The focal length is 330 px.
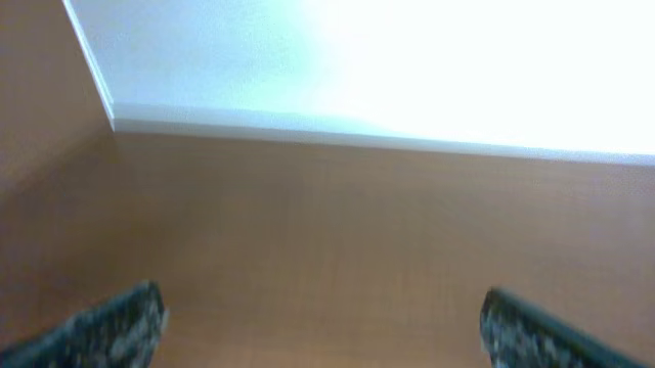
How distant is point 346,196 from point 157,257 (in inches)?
10.65

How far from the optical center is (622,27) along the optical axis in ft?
1.597

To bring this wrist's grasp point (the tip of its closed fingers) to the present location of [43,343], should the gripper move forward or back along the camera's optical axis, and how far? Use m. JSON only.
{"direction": "back", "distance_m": 0.035}

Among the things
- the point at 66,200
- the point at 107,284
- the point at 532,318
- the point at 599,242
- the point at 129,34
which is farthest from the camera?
the point at 129,34

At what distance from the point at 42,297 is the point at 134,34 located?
18.08 inches

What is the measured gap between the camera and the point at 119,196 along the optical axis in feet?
1.660

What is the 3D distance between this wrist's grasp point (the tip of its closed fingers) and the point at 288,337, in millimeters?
263

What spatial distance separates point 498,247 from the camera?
0.428m

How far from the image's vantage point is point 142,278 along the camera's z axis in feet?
1.256

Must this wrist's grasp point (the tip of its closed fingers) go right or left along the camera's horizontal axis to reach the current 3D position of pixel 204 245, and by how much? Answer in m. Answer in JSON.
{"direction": "left", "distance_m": 0.158}

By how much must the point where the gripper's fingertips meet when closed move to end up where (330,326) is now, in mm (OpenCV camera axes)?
(3, 110, 241)

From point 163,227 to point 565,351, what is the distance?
0.474 meters

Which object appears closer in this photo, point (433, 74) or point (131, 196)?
point (131, 196)

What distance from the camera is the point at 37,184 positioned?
53.0cm

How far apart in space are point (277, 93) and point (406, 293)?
1.397 feet

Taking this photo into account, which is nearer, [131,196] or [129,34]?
[131,196]

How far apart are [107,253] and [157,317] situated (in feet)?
1.306

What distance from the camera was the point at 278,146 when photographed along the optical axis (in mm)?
639

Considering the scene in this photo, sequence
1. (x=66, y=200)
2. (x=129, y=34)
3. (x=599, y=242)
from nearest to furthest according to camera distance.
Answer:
(x=599, y=242)
(x=66, y=200)
(x=129, y=34)

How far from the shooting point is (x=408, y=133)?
0.631 m

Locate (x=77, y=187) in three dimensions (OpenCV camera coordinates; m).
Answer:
(-0.400, 0.005, 0.524)

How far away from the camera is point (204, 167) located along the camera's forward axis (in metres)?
0.576

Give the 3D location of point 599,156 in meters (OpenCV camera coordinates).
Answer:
(0.499, -0.051, 0.605)

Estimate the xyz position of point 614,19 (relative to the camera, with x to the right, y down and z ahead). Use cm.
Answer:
(42.0, -24.2, 48.3)

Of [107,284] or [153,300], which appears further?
[107,284]

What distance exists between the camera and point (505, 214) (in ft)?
1.586

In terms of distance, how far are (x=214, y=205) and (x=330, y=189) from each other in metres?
0.177
